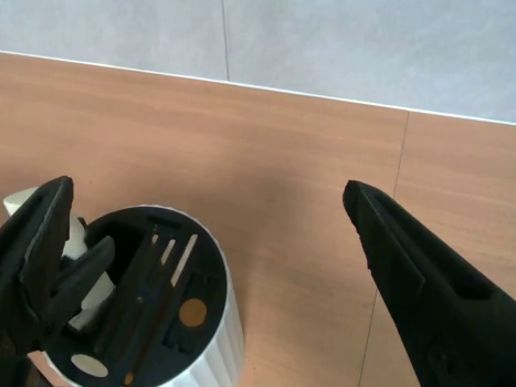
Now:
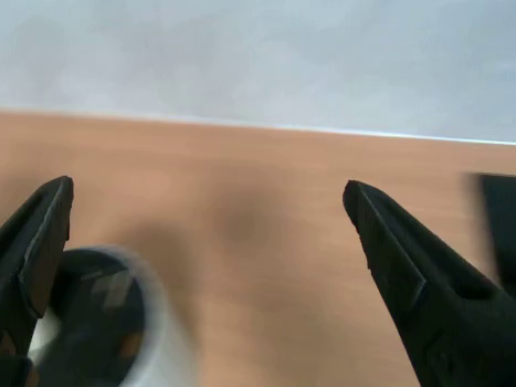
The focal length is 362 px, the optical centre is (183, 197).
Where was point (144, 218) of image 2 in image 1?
[189, 184]
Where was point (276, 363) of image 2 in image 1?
[326, 348]
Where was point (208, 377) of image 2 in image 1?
[251, 354]
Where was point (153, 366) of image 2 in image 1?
[214, 341]
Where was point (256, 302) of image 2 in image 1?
[307, 283]
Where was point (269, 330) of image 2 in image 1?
[319, 313]
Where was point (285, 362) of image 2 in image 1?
[335, 348]
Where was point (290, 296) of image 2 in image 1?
[344, 281]
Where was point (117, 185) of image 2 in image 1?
[163, 147]
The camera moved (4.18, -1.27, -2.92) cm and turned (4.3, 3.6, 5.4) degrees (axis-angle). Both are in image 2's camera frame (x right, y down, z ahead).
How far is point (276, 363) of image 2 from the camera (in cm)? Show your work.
In image 1: (326, 348)
Lens distortion: small
With the camera's turn undone = (326, 348) rotated by (-4.3, -3.6, -5.4) degrees = (319, 363)
Shift in x = 319 − 276 = 43 px
Pixels from centre = 319 − 183 = 136 px
Depth = (focal length × move right − pixels from centre × move ahead) / shift = (362 × 4.18 − 136 × (-2.92)) / 43 = (1513.16 − (-397.12)) / 43 = 1910.28 / 43 = 44.4 cm
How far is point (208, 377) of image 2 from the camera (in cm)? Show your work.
In image 1: (251, 354)
Lens distortion: small
With the camera's turn undone = (251, 354) rotated by (-4.3, -3.6, -5.4) degrees = (246, 379)
Shift in x = 246 − 208 = 38 px
Pixels from centre = 246 − 183 = 63 px
Depth = (focal length × move right − pixels from centre × move ahead) / shift = (362 × 4.18 − 63 × (-2.92)) / 38 = (1513.16 − (-183.96)) / 38 = 1697.12 / 38 = 44.7 cm
